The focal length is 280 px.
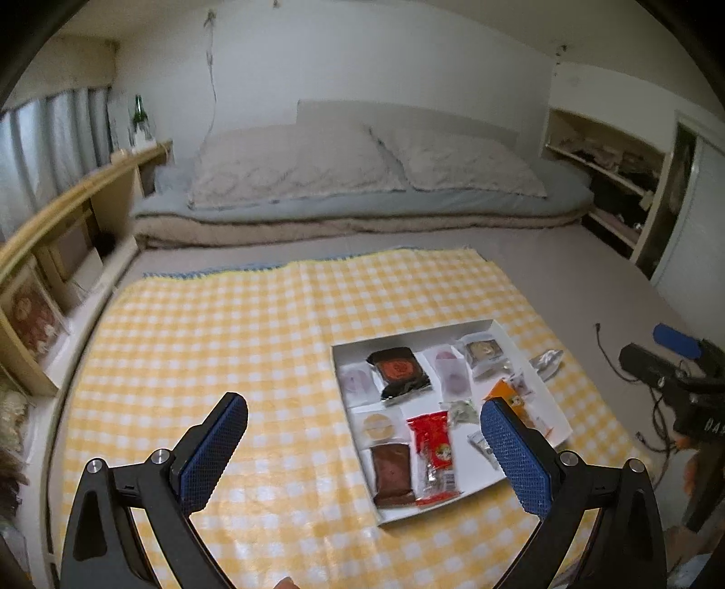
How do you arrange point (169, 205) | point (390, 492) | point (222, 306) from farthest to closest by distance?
point (169, 205), point (222, 306), point (390, 492)

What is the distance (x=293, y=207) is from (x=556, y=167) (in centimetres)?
131.2

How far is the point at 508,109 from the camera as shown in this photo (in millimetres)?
1021

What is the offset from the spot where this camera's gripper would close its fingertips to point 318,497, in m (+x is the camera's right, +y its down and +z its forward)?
(-0.052, 0.186, 0.149)

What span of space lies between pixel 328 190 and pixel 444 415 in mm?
686

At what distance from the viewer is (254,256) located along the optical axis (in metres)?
0.691

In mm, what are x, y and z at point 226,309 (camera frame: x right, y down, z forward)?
(-263, -4, 506)

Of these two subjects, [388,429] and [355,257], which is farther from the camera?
[355,257]

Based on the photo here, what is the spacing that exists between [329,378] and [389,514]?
0.710 feet

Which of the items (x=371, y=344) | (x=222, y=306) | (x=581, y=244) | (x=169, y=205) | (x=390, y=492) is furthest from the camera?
(x=581, y=244)

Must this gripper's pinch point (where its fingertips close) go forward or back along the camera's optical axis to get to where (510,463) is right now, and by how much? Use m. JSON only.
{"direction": "back", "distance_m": 0.057}

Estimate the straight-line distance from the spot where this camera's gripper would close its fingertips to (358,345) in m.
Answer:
0.295

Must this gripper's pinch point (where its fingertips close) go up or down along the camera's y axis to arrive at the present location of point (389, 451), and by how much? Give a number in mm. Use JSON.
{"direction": "down", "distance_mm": 145}

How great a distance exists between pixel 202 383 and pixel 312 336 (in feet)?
0.664

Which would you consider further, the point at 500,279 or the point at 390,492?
the point at 500,279

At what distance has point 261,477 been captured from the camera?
11.35 inches

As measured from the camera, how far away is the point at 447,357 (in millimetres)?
457

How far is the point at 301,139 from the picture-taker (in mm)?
816

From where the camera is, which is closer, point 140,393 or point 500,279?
point 140,393

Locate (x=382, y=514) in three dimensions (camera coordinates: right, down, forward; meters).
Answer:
(0.025, 0.239, 0.269)

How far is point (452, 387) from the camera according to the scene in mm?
413

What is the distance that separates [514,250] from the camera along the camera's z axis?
0.808m

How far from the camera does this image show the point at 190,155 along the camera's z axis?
2.780 feet

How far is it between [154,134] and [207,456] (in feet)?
4.190

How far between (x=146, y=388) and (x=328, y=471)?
1.022 ft

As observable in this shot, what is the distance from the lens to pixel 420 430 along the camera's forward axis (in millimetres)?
352

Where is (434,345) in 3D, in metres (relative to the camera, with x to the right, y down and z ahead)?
(0.121, 0.056, 0.454)
